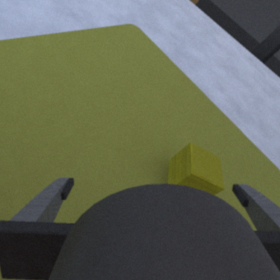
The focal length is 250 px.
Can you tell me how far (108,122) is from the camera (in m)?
0.261

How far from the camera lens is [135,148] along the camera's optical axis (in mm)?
261

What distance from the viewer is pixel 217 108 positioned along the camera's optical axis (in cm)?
41.5

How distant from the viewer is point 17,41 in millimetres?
258

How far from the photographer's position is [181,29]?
0.545 meters

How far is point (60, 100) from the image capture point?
24.4 centimetres

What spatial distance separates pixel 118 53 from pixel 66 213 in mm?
241

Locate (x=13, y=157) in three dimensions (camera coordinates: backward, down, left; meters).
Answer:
(-0.187, 0.013, 0.095)

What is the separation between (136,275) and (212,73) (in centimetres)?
49.6

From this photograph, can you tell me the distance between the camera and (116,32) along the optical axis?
38.1 centimetres

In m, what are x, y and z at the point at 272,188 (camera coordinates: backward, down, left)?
(-0.362, 0.070, -0.190)

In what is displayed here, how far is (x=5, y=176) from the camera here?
0.176m

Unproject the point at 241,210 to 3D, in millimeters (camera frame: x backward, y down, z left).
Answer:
(-295, 83, -119)

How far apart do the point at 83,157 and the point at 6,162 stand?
0.062 metres

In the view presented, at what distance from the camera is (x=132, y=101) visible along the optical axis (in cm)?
30.5
